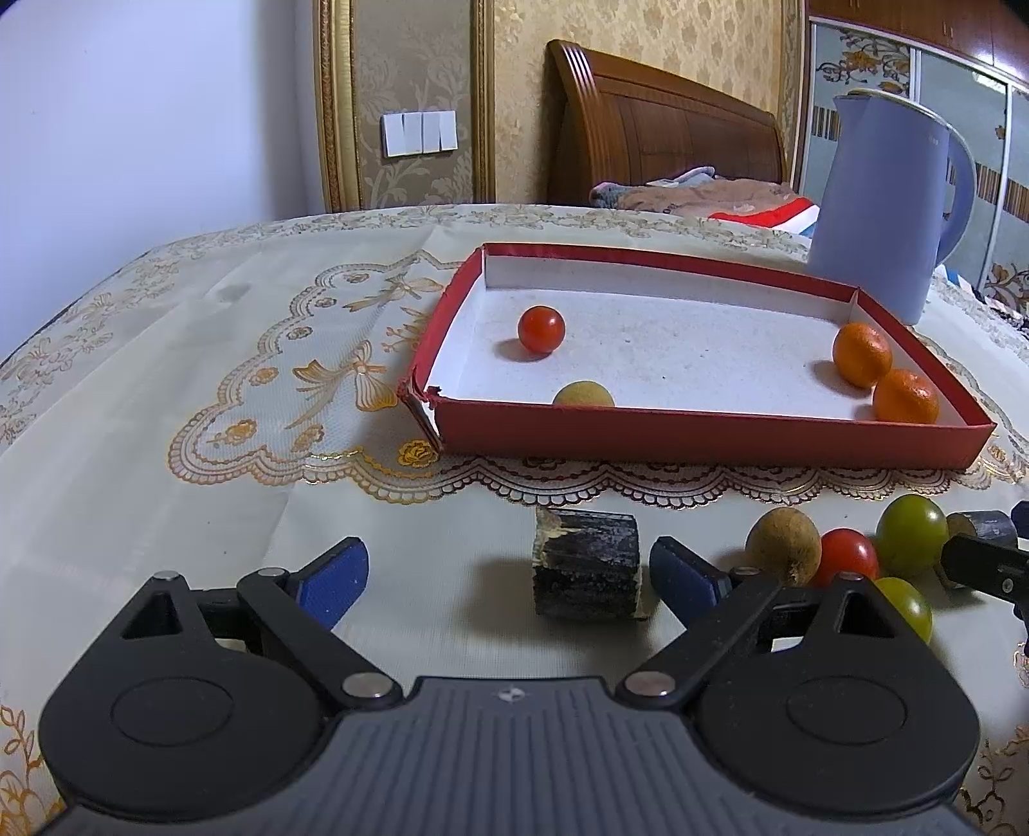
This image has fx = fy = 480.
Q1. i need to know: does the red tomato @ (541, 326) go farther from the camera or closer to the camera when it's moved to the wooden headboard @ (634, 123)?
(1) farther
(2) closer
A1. 1

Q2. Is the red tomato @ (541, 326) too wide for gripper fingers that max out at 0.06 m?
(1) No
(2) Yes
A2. 1

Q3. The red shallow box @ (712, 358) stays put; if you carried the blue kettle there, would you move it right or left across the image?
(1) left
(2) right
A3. 1

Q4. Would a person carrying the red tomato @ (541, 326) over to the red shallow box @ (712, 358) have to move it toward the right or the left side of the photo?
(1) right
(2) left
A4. 1

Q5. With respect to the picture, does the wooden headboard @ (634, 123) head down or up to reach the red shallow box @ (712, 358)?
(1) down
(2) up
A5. 1

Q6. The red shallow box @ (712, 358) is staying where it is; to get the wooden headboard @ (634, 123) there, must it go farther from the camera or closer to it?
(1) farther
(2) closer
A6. 2

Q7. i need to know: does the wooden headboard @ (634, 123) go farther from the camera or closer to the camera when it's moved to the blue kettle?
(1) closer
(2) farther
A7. 1

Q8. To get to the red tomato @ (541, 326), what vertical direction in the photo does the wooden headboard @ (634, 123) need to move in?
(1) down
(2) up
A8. 1

